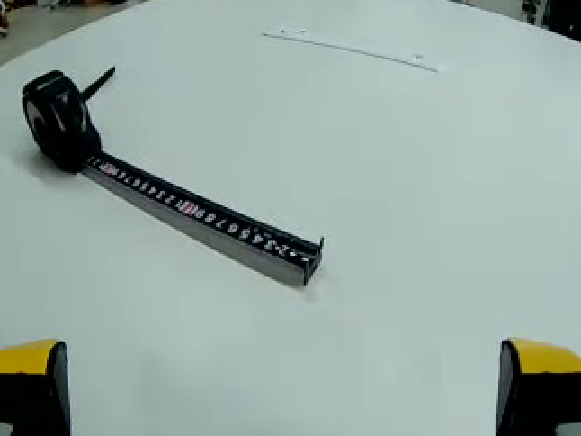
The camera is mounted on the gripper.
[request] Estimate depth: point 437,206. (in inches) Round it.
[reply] 12 inches.
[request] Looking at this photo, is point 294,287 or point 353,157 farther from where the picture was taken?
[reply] Point 353,157.
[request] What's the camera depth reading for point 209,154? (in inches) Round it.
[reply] 14 inches.
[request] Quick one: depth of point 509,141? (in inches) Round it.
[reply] 15 inches.
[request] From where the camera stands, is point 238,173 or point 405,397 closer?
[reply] Point 405,397.
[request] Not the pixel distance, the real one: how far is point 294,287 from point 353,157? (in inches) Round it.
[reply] 6 inches.
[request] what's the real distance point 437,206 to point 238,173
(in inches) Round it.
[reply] 7 inches.
